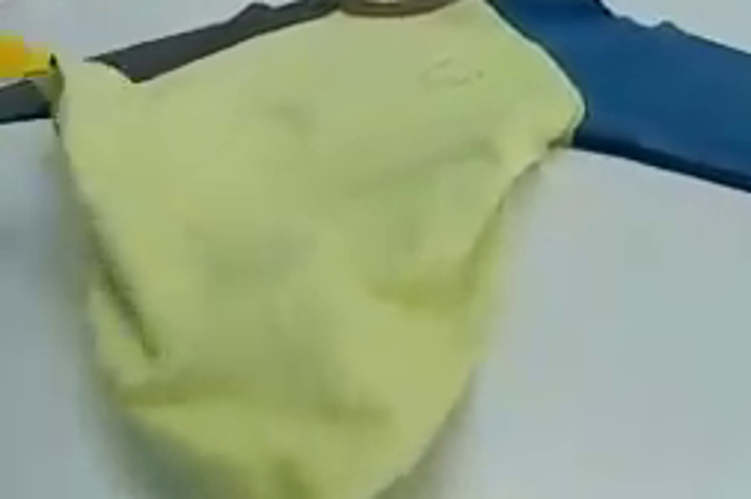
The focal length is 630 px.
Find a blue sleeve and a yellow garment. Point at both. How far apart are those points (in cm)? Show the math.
Blue sleeve: pixel (681, 102), depth ≈ 24.3 cm
Yellow garment: pixel (292, 197), depth ≈ 23.9 cm
Difference in the image plane ≈ 18.7 cm
Depth difference = 24.3 − 23.9 = 0.4 cm
Distance = √(difference in the image plane² + depth difference²) = √(18.7² + 0.4²) = 18.7 cm
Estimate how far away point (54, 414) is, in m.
0.215
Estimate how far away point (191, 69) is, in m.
0.426
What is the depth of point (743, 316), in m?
0.156
